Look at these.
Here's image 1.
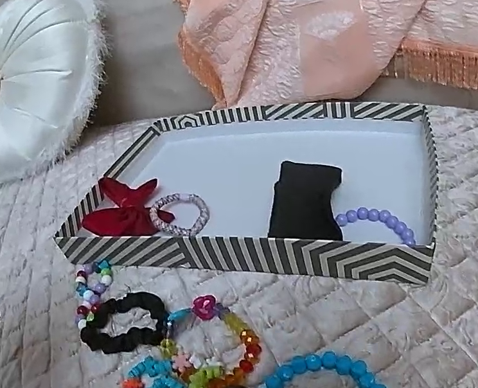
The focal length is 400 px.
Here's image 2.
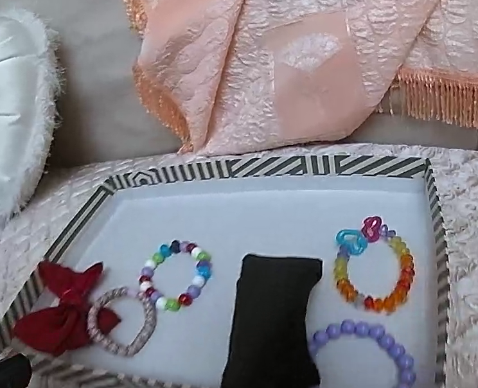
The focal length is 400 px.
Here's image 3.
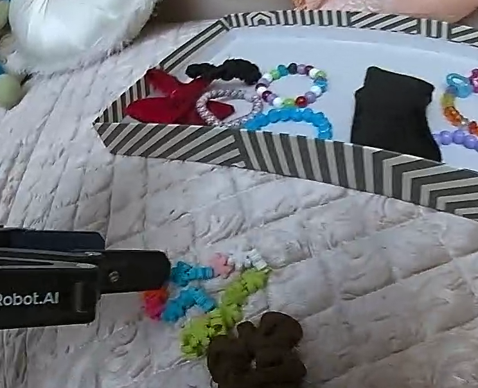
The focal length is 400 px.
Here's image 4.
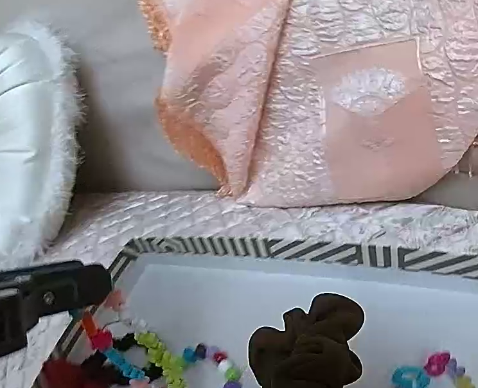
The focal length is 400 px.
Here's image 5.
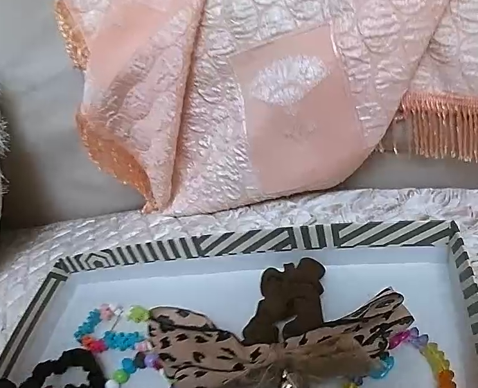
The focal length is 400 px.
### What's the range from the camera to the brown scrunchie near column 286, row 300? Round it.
The camera is 23 centimeters from the brown scrunchie near column 286, row 300.

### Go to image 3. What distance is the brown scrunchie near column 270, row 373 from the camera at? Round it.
Its depth is about 14 centimeters.

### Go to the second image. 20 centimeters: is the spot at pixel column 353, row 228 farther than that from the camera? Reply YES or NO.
YES

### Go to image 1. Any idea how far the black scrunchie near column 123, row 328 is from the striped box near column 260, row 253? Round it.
About 12 centimeters apart.

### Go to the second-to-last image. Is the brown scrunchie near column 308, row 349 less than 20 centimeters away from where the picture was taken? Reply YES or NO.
YES

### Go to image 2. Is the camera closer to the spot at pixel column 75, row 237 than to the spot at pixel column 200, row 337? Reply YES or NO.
NO

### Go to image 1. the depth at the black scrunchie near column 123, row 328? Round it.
Approximately 28 centimeters.

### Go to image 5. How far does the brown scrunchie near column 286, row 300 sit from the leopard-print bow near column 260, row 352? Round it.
About 4 centimeters apart.

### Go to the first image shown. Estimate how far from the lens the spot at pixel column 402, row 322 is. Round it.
About 22 centimeters.

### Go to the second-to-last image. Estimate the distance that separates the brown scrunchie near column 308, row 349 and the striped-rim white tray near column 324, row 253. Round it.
That's roughly 18 centimeters.

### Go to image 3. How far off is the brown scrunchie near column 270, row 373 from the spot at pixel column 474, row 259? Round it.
roughly 13 centimeters

